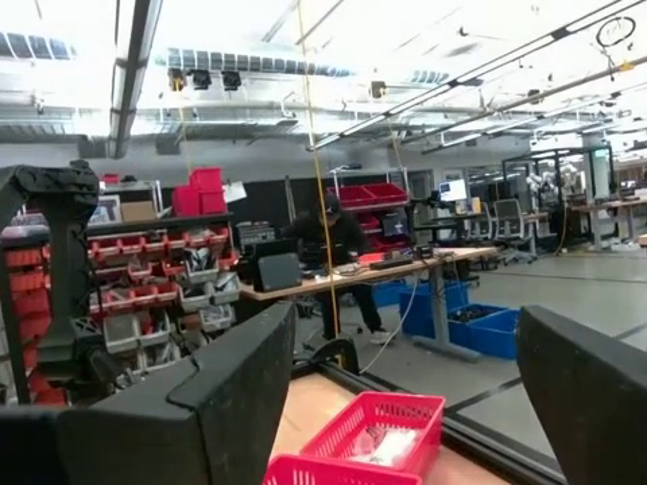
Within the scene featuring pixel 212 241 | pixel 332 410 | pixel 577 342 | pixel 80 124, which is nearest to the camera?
pixel 577 342

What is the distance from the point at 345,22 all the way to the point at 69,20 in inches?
82.43

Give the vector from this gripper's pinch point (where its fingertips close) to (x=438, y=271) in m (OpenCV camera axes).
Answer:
(0.782, 0.182, 2.888)

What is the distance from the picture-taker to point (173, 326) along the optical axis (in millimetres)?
2201

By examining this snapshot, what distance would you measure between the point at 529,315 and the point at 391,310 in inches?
154.91

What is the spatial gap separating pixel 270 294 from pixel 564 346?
220.5 centimetres

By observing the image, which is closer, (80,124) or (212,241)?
(212,241)

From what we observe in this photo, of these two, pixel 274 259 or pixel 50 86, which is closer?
pixel 274 259

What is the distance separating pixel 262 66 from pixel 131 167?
191.9 centimetres

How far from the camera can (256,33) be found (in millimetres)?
3828

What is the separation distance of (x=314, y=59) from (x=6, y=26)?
2.360 meters

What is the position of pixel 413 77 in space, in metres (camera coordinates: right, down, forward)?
(0.975, -1.789, 4.699)

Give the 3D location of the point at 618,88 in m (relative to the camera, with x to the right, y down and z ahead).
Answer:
(3.341, -1.755, 4.706)

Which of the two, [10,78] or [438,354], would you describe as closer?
[438,354]

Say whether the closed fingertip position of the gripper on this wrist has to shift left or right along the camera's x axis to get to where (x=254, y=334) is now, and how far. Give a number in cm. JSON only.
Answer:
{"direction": "left", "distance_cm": 3.3}

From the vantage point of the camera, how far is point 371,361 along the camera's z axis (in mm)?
3115

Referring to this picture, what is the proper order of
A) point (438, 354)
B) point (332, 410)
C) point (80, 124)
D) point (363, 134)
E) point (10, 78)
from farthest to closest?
point (363, 134), point (80, 124), point (10, 78), point (438, 354), point (332, 410)

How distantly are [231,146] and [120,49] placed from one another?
6.093 ft

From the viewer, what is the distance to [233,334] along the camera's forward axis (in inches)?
3.37

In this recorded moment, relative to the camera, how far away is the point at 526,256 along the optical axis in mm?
5181

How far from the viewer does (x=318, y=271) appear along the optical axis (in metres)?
2.587

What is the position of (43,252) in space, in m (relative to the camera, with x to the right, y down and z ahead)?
(-1.407, 0.051, 2.332)

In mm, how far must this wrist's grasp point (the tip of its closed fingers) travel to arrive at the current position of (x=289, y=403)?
630

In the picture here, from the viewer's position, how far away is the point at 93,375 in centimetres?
66.2

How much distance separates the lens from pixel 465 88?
5012mm

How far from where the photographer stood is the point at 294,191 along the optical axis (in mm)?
4999

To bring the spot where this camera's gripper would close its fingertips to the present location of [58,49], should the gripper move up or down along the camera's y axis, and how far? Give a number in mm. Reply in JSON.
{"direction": "up", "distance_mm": 1491}
